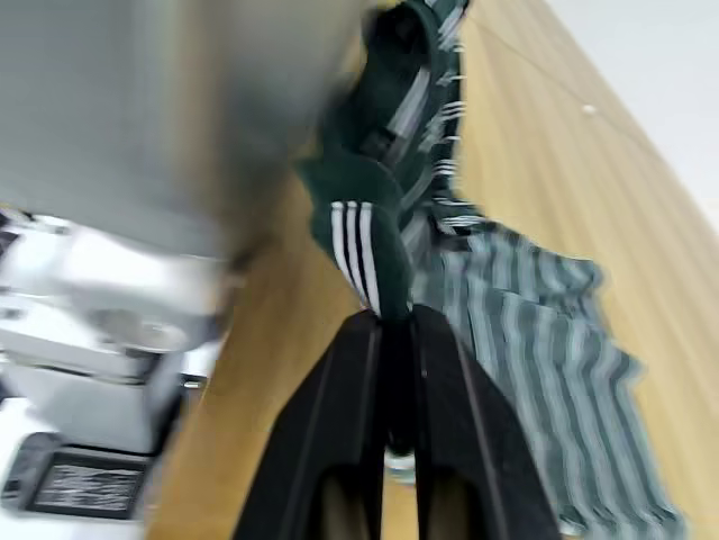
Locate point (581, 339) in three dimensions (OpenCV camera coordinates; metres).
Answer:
(0.189, 0.045, 0.305)

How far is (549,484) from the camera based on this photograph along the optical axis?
0.231 meters

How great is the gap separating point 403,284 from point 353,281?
1.2 cm

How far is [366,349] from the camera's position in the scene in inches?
2.74

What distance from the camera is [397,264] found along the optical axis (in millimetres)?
80

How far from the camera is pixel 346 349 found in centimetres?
7.0

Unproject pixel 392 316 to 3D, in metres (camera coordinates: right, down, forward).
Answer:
(0.006, 0.007, 0.082)

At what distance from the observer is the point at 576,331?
1.006 ft

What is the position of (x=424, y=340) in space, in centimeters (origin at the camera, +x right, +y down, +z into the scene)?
(1.2, 1.1, 7.1)

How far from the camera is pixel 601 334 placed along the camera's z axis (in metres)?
0.327

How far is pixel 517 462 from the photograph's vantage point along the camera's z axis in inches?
2.14

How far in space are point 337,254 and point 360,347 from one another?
2.3 cm

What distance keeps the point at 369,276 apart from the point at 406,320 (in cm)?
1.4

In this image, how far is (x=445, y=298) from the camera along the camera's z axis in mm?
278

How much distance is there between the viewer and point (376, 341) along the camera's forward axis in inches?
2.83
